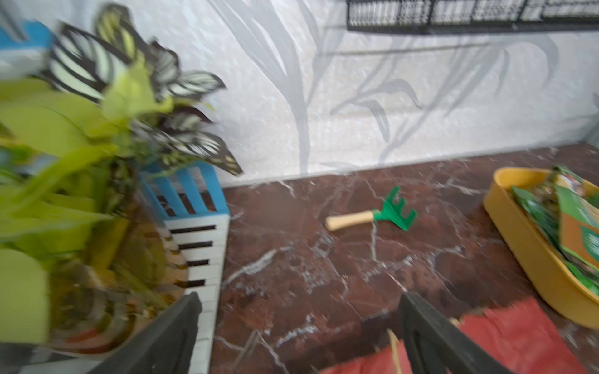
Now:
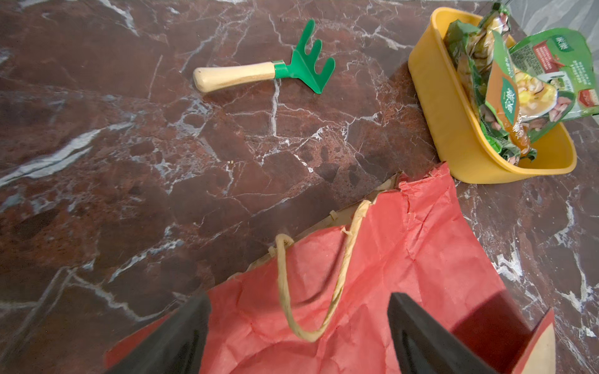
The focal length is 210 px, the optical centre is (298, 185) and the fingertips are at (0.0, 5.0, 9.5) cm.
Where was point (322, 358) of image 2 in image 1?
out of view
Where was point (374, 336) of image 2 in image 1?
out of view
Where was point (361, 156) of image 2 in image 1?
[449, 283]
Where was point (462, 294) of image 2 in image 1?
out of view
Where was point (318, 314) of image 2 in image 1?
out of view
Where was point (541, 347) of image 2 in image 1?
out of view
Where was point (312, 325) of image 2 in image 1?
out of view
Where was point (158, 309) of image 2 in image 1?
out of view
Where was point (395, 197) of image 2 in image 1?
[483, 322]
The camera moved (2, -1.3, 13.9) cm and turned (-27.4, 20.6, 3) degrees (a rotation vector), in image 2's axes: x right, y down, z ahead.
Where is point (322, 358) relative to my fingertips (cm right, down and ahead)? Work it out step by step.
Same point in image 1: out of view, so can't triangulate
Estimated depth ≈ 15.8 cm
Right of the camera ≈ 1.8 cm
Down from the camera ≈ 12.2 cm
Offset = (right, down, depth) - fingertips = (1.8, 12.2, 15.8) - (0.0, 5.0, 9.5) = (1.8, 7.2, 6.3) cm
Between the fingers? no
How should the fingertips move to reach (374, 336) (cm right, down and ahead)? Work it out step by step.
Same point in image 1: out of view, so can't triangulate
Estimated depth ≈ 17.5 cm
Right of the camera ≈ 6.4 cm
Down from the camera ≈ 11.8 cm
Offset = (right, down, depth) - fingertips = (6.4, 11.8, 17.5) - (0.0, 5.0, 9.5) = (6.4, 6.8, 8.0) cm
Between the fingers? no
